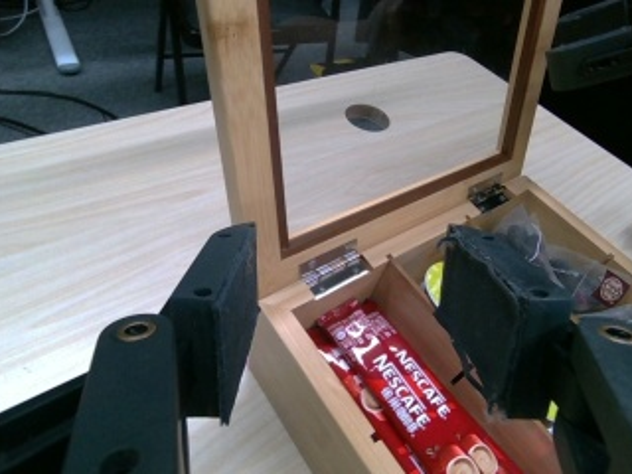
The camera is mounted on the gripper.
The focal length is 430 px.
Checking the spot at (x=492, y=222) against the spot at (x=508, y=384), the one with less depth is the spot at (x=508, y=384).
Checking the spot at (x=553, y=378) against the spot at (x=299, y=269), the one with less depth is the spot at (x=553, y=378).
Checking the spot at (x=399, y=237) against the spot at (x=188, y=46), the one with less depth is the spot at (x=399, y=237).
